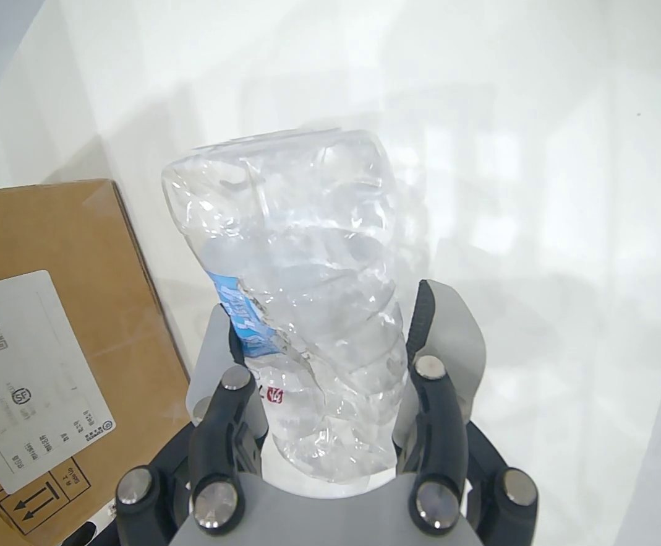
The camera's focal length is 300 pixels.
1. Does the white shipping label at (x=28, y=381) lie farther from the camera than the brown box panel at (x=78, y=239)? (yes/no)
no
2. Estimate the true distance between the brown box panel at (x=78, y=239) and the white shipping label at (x=28, y=381). In m, please. Use a full sentence.
From the brown box panel at (x=78, y=239) to the white shipping label at (x=28, y=381) it is 0.097 m.
3. Estimate how far from the lens the surface at (x=187, y=280) is. In m, please. Use a full sentence.
The surface at (x=187, y=280) lies at roughly 0.231 m from the camera.
4. From where this photo was taken, how far away is the surface at (x=55, y=499), in m? Use a full sentence.
By my estimate, the surface at (x=55, y=499) is 0.189 m from the camera.
5. What's the as-the-crow-flies distance from the surface at (x=190, y=17) to the surface at (x=55, y=499), in m? Use a full sentence.
The real-world distance between the surface at (x=190, y=17) and the surface at (x=55, y=499) is approximately 0.305 m.
6. How far are the surface at (x=68, y=257) and the surface at (x=44, y=323) from each other, in m? Use a full sentence.
From the surface at (x=68, y=257) to the surface at (x=44, y=323) it is 0.047 m.
